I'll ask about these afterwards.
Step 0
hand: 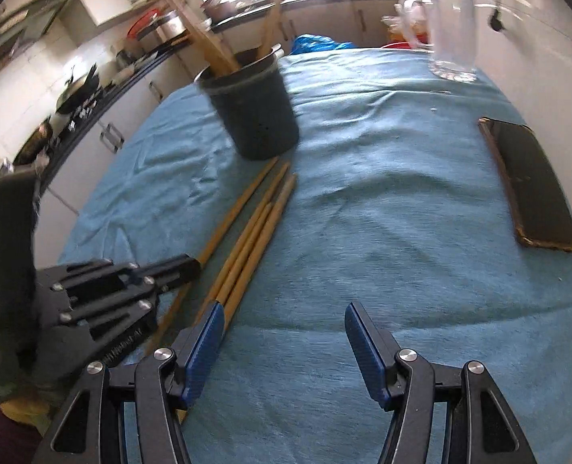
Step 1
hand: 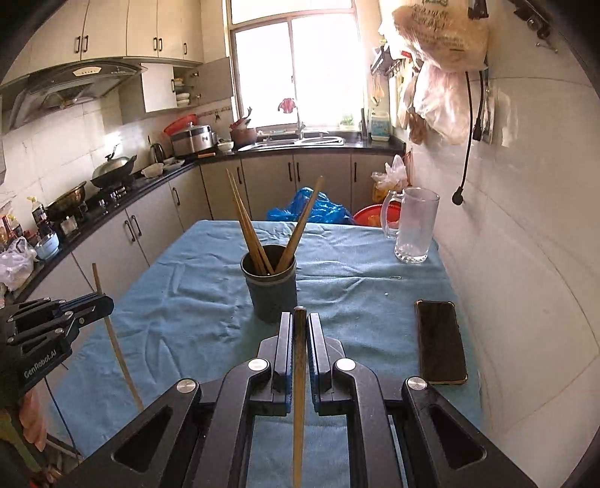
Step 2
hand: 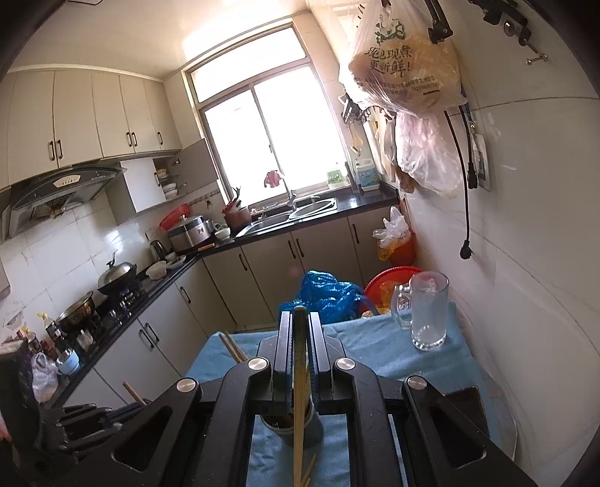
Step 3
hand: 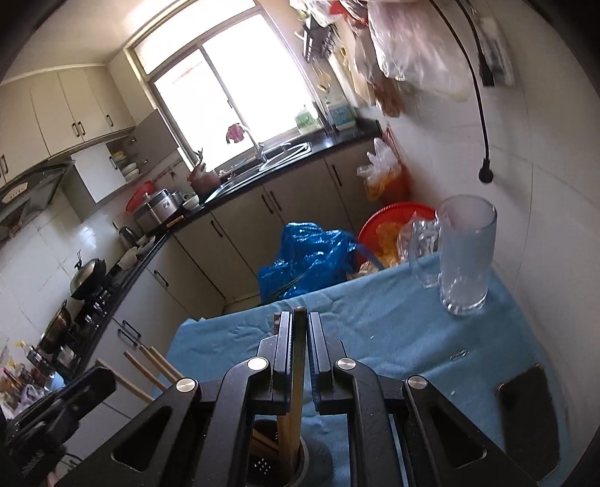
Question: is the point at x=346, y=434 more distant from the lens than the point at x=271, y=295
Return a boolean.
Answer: False

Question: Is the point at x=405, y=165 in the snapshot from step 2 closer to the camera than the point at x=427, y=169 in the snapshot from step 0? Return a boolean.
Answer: False

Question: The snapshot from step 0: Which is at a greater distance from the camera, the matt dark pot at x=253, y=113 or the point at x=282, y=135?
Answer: The point at x=282, y=135.

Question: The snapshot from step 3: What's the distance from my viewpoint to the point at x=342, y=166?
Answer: 44.7 inches.

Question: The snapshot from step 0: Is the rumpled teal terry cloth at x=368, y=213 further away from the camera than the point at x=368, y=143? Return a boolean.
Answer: False

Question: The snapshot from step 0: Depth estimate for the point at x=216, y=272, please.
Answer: 7.5 inches.

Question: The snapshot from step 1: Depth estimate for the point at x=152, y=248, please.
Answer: 46.6 inches.

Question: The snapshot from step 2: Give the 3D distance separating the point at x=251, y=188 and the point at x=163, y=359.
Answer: 62.6 inches.

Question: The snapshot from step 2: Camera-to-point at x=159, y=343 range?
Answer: 42.3 inches.

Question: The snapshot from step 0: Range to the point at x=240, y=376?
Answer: 5.5 inches.

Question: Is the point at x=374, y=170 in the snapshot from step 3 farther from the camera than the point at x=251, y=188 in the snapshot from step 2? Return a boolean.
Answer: False

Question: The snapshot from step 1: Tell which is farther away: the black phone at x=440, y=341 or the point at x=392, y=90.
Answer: The point at x=392, y=90.

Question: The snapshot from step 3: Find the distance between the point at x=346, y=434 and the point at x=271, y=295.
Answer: 21.3 inches.

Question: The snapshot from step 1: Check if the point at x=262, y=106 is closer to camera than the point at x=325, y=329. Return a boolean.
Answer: False

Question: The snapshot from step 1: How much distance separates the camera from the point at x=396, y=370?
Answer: 10.9 inches.

